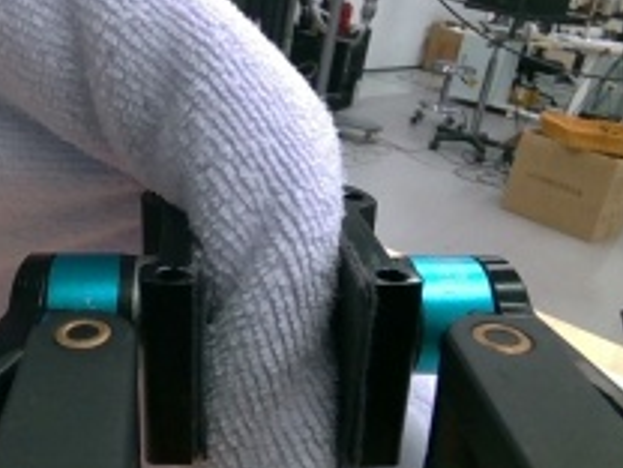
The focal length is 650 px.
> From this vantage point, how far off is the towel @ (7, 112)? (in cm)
Approx. 8.3 cm.
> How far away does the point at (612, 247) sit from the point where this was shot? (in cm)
Approx. 294.8 cm.
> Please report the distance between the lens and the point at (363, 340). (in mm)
Approx. 78 mm.
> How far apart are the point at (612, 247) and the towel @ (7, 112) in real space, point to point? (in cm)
Approx. 312.7 cm.
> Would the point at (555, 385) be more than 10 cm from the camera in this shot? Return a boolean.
False
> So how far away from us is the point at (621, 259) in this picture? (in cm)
Approx. 283.9 cm.
